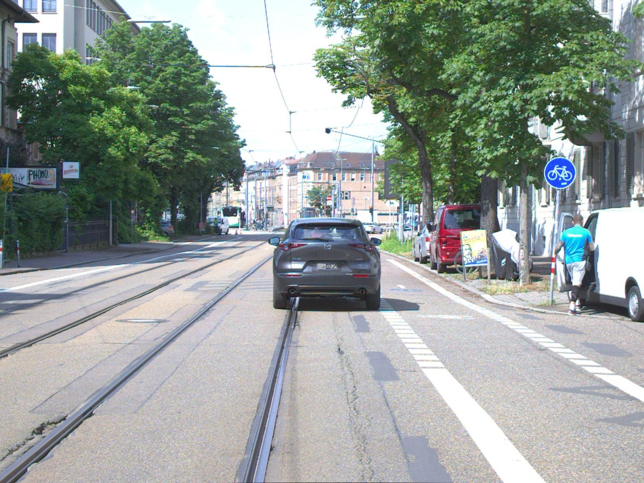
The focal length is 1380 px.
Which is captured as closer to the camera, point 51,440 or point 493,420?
point 51,440

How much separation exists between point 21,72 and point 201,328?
61019mm

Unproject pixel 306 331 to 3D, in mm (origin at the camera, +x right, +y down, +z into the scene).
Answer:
(-208, 1186, 18394)

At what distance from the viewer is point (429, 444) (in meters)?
9.29

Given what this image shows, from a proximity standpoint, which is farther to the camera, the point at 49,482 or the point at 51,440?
the point at 51,440

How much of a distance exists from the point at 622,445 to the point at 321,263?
12418 millimetres

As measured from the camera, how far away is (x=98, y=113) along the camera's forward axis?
2776 inches

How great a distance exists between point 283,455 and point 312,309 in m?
13.9

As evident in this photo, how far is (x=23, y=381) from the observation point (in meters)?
12.6

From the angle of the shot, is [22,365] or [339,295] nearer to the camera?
[22,365]

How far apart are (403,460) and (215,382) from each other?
4.17 metres

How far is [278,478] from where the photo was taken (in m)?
8.08

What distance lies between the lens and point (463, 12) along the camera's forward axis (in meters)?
34.0

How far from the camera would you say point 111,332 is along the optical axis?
1773 centimetres

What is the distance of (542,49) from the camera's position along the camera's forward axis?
1146 inches

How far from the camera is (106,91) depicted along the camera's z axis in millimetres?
70794

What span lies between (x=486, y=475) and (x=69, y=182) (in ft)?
186

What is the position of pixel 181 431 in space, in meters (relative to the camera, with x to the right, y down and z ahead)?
(-1.00, 1.34, 9.79)

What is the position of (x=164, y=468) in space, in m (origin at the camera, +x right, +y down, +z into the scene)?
(-0.95, 1.36, 8.31)

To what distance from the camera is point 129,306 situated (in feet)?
75.7

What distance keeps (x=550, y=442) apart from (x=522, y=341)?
7.98 m

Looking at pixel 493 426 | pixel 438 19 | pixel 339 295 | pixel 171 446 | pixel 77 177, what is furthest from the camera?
pixel 77 177

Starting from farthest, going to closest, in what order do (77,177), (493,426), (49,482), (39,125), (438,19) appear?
(39,125) → (77,177) → (438,19) → (493,426) → (49,482)
